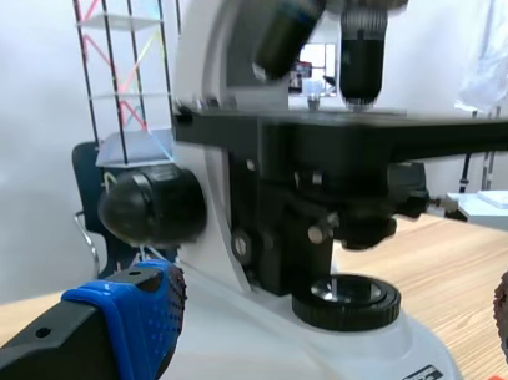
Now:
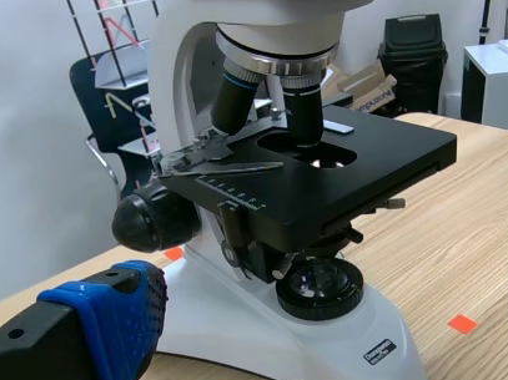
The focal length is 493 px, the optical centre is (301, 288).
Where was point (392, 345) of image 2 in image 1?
[437, 373]
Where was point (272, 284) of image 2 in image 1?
[286, 296]
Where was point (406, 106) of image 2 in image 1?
hidden
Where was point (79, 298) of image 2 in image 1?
on the gripper
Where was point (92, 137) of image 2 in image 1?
[81, 214]
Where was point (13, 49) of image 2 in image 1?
[22, 122]
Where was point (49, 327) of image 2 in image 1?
on the gripper
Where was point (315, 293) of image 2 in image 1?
[342, 299]
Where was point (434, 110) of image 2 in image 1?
hidden
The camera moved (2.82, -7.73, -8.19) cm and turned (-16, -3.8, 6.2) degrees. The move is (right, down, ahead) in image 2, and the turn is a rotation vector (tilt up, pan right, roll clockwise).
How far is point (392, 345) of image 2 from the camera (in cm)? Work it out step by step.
Same point in image 1: (437, 373)
Lens distortion: small
With the camera's turn undone = (437, 373) rotated by (16, 3.8, -6.2) degrees = (473, 218)
Shift in y = 218 - 345 = -127 px
Pixels from centre = 218 - 288 = -70 px
Depth = (focal length * move down - pixels from centre * move ahead) / shift = (493 * (-7.73) - (-70) * (-8.19)) / (-127) = (-3810.89 - 573.3) / (-127) = -4384.19 / (-127) = 34.5 cm
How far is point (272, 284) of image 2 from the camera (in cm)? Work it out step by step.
Same point in image 1: (286, 296)
Lens distortion: small
With the camera's turn undone = (286, 296) rotated by (16, 3.8, -6.2) degrees = (312, 155)
Shift in y = 155 - 284 = -129 px
Pixels from centre = 155 - 288 = -133 px
Depth = (focal length * move down - pixels from centre * move ahead) / shift = (493 * (-7.73) - (-133) * (-8.19)) / (-129) = (-3810.89 - 1089.27) / (-129) = -4900.16 / (-129) = 38.0 cm
